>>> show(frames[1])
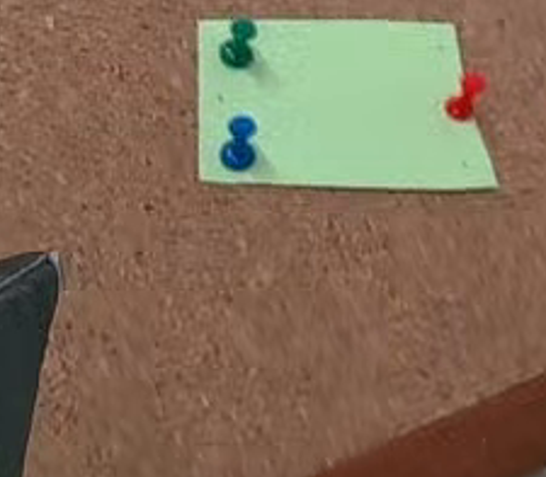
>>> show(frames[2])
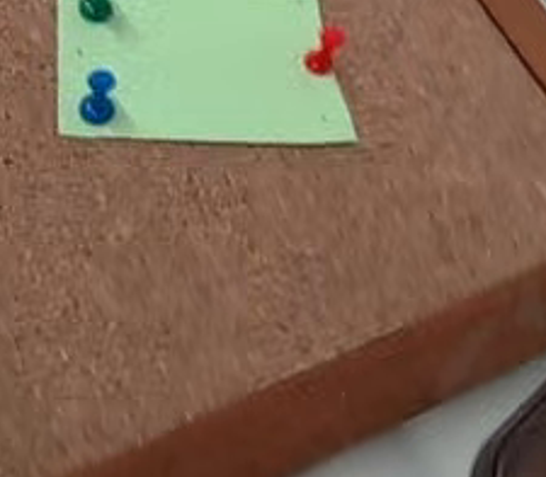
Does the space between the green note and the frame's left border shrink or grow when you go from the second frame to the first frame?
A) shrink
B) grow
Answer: B
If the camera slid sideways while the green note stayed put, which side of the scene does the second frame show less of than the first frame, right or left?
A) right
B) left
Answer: B
